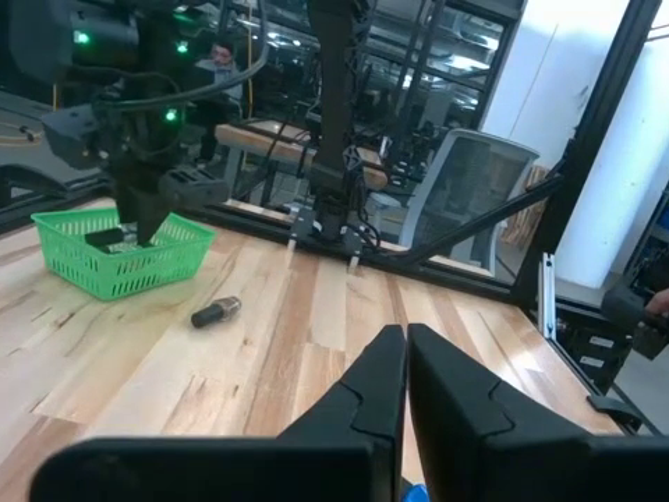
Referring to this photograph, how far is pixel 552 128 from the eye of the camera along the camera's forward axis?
11.341ft

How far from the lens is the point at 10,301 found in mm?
421

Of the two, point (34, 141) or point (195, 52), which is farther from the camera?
point (34, 141)

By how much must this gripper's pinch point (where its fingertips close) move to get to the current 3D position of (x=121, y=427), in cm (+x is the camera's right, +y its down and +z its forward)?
(-16.4, 10.1, 21.1)

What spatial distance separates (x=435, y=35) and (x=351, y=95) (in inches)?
127.12

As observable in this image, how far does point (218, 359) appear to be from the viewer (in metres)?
0.420

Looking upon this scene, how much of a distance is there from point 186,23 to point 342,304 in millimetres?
363

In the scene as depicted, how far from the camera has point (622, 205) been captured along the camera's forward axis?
341.5 cm

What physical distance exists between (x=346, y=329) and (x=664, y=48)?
3939 mm

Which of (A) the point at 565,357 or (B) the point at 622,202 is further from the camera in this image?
(B) the point at 622,202

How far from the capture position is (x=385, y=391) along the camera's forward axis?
2.67 inches

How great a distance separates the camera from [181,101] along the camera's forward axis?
39.3cm

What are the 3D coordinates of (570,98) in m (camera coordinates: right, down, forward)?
(1.843, -1.191, 3.379)

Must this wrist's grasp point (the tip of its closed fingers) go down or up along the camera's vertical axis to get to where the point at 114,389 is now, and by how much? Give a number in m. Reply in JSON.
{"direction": "down", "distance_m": 0.085}

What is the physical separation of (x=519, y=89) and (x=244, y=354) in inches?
142.64

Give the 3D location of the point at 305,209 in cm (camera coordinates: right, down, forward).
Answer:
(-4.8, -7.1, 79.0)

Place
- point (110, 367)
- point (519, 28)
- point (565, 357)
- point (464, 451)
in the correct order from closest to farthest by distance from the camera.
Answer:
point (464, 451), point (110, 367), point (565, 357), point (519, 28)

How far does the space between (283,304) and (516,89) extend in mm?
3497

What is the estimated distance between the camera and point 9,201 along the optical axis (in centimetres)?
61.9

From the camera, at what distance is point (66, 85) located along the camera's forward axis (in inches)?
13.67

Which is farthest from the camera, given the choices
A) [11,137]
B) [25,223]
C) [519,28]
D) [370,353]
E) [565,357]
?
[11,137]

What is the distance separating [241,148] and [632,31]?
66.51 inches

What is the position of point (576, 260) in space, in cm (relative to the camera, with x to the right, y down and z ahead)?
(203.1, 7.6, 363.2)

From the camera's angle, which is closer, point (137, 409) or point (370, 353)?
point (370, 353)

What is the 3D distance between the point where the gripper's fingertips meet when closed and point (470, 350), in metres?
0.501

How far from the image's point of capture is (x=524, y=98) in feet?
11.270

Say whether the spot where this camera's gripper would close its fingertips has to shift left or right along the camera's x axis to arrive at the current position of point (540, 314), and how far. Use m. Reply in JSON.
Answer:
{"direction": "right", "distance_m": 0.322}
